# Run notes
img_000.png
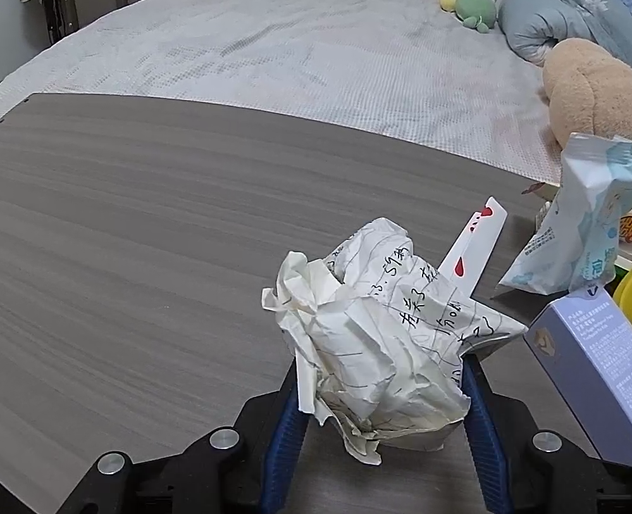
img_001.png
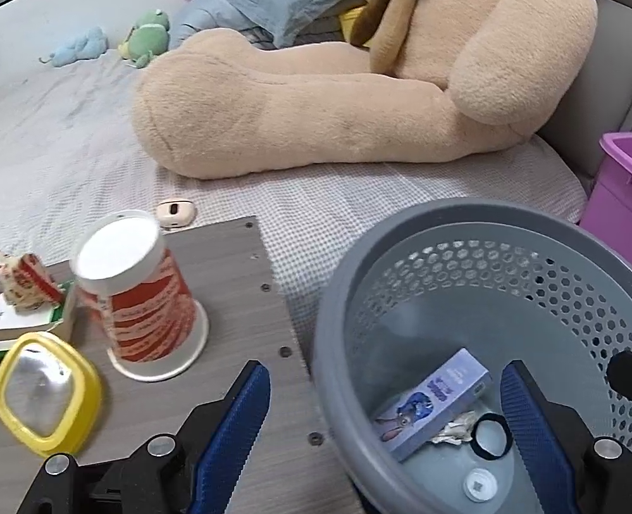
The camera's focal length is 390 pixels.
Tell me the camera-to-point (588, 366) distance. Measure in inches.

About 10.8 inches

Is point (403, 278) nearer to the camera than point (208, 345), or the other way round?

Point (208, 345)

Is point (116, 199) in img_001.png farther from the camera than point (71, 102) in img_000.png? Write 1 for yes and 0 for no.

1

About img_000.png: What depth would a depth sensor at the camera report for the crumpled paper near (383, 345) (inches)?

About 3.5 inches

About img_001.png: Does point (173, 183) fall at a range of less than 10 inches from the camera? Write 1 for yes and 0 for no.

0

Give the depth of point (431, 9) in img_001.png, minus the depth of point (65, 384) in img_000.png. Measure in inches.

15.0 inches

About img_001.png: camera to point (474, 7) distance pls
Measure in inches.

About 18.4 inches

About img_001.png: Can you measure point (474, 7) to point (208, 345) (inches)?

About 22.7 inches

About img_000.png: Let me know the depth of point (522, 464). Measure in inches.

About 2.5 inches

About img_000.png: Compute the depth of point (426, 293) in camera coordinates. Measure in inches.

About 4.1 inches

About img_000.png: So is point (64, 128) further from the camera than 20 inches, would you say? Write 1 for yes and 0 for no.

0

